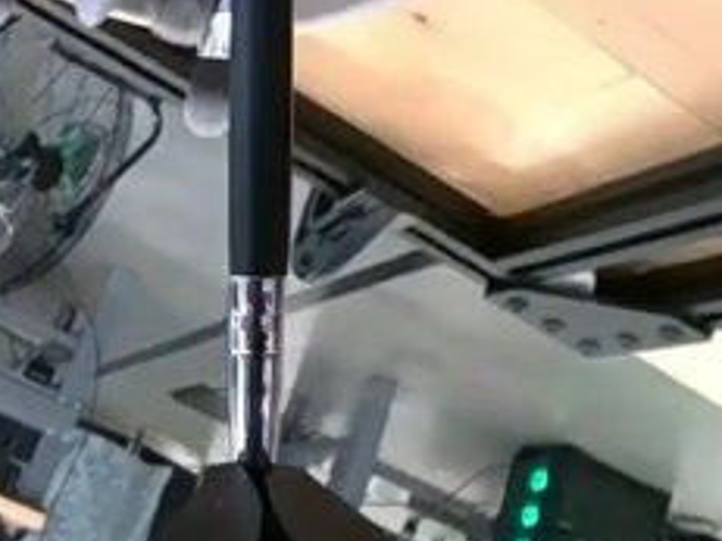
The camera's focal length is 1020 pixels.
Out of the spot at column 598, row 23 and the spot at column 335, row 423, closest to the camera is the spot at column 598, row 23.
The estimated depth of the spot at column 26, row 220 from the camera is 1.80 m.
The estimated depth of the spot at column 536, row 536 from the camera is 3.31 m.
